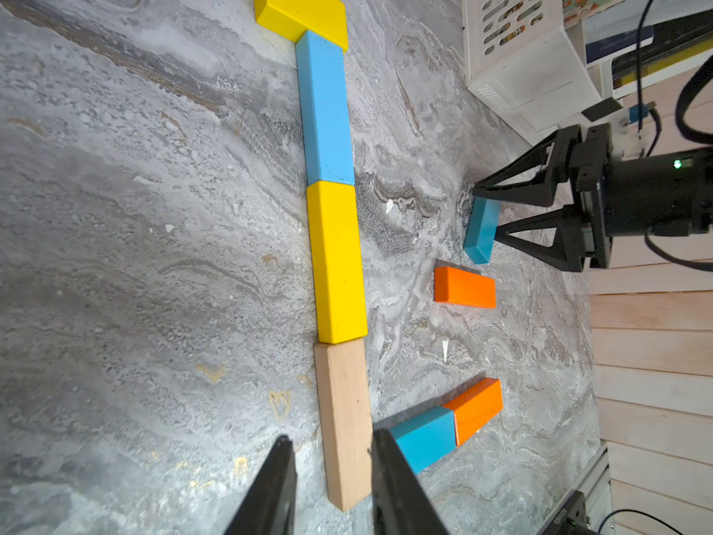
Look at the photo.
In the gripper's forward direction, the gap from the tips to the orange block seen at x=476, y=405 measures 13 cm.
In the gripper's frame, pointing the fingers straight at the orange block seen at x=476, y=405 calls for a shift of 13 cm to the right and 13 cm down.
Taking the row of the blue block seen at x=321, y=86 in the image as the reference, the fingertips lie below it.
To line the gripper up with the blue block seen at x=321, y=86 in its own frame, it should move 1 cm to the left and 10 cm up.
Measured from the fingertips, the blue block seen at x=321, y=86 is 18 cm away.
